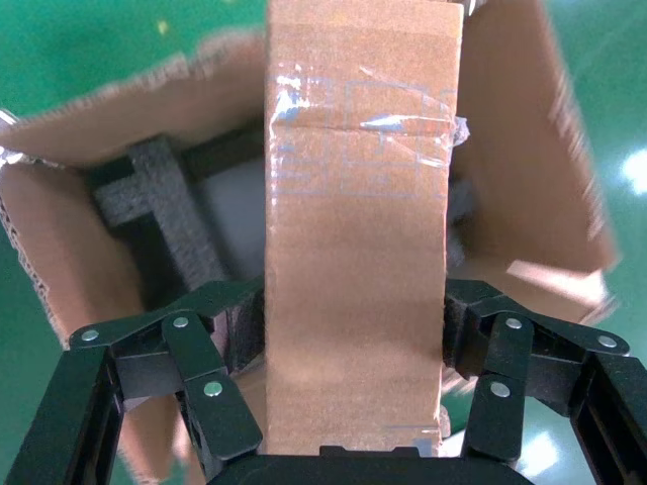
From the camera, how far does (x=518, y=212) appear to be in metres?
0.43

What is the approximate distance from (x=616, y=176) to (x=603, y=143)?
1.73 inches

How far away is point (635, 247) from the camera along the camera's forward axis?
55.0 cm

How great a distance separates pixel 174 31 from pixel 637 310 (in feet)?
2.12

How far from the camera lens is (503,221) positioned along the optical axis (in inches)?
18.12

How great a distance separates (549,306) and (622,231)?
0.794 ft

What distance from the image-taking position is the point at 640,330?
22.48 inches

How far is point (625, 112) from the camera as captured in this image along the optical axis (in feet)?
1.71

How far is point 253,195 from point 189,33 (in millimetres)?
177

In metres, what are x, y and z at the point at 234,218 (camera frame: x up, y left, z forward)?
(0.026, 0.099, 0.489)

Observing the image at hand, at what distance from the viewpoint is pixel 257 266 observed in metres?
0.50

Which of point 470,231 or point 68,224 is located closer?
point 68,224

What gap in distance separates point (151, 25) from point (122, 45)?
35mm

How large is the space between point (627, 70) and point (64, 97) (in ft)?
2.05

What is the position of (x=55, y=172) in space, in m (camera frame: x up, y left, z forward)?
(0.057, 0.217, 0.354)

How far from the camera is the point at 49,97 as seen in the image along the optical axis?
44.5 centimetres

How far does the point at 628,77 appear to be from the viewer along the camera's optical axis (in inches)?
20.23

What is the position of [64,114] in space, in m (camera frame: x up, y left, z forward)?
(0.077, 0.157, 0.265)

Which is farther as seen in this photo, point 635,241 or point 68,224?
point 635,241

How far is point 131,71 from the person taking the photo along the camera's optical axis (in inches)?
17.72

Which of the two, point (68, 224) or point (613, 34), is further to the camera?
point (613, 34)
